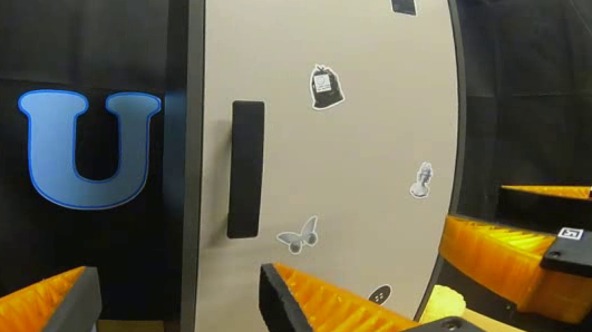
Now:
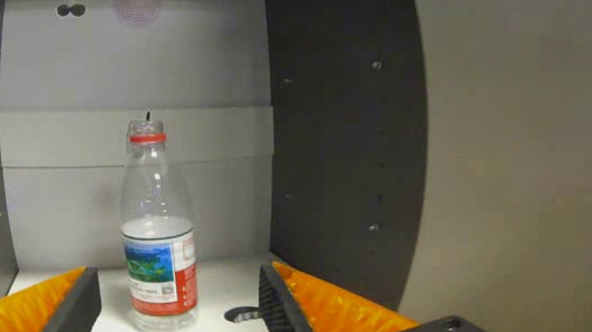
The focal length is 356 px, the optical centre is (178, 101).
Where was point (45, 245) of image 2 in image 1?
hidden
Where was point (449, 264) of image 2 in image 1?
[450, 210]
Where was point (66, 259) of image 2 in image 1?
hidden
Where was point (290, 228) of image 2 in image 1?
hidden
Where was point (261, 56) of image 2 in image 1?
hidden
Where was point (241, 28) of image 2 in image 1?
hidden
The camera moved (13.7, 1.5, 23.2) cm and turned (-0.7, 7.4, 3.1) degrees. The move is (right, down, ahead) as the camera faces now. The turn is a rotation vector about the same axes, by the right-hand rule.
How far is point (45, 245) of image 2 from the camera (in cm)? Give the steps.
Match in image 1: hidden, so can't triangulate
Estimated depth ≈ 40.5 cm
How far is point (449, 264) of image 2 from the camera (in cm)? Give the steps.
Match in image 1: (450, 210)
Lens distortion: too large to triangulate
Estimated depth ≈ 16.6 cm
